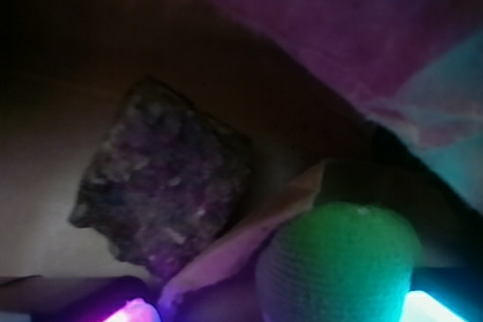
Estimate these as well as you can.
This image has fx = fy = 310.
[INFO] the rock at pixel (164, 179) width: 2.4 centimetres.
